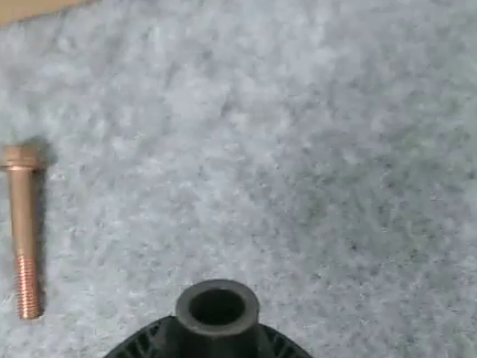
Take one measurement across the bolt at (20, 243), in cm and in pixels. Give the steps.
Physical size ≈ 7.3 cm
Opposite edges: (20, 146), (20, 317)
Size in the image = 317 - 146 = 171 px
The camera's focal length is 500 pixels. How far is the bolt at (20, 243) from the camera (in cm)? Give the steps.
Depth = focal length · physical size / size in the image = 500 · 7.3 / 171 = 21.3 cm
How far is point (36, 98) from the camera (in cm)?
22.8
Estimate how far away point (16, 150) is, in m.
0.213
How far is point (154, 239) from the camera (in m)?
0.220
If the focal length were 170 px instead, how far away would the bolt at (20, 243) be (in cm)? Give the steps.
Depth = focal length · physical size / size in the image = 170 · 7.3 / 171 = 7.3 cm
